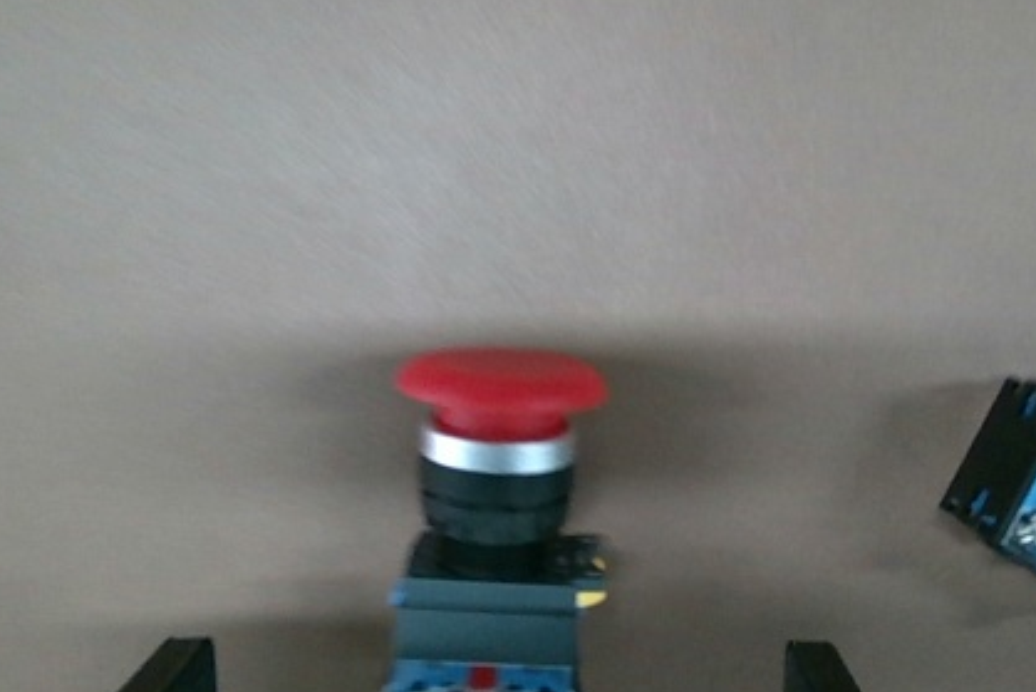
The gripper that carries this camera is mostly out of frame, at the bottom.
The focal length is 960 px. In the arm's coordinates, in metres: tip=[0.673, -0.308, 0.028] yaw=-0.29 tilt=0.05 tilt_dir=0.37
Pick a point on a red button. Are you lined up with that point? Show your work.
Red button: pixel (487, 514)
Where the gripper would land: (503, 643)
Offset right in the image ≈ -0.002 m
Offset up in the image ≈ 0.023 m
Image right, in the arm's axes = (cos(yaw), sin(yaw)) = (cos(-0.29), sin(-0.29)) = (0.958, -0.286)
Image up, in the arm's axes = (-sin(yaw), cos(yaw)) = (0.286, 0.958)
Move = offset right × image right + offset up × image up = -0.002 × (0.958, -0.286) + 0.023 × (0.286, 0.958) = (0.005, 0.023) m
Target = tip + move = (0.673, -0.308) + (0.005, 0.023) = (0.678, -0.285) m
Distance to move = √(0.005² + 0.023²) = 0.024 m
Lined up (within 0.02 m)? 0.024 ≥ 0.02, so no
